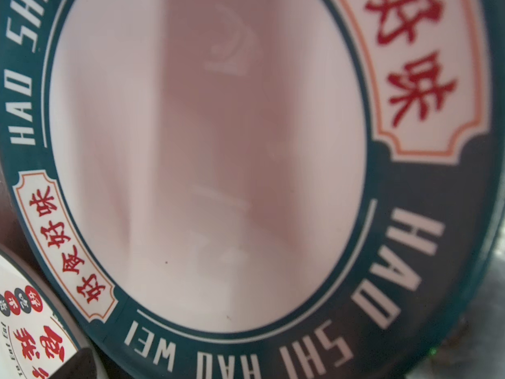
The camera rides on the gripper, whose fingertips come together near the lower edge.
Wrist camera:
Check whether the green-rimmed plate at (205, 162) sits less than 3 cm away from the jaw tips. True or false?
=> false
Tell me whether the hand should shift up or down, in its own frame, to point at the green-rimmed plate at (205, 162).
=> up
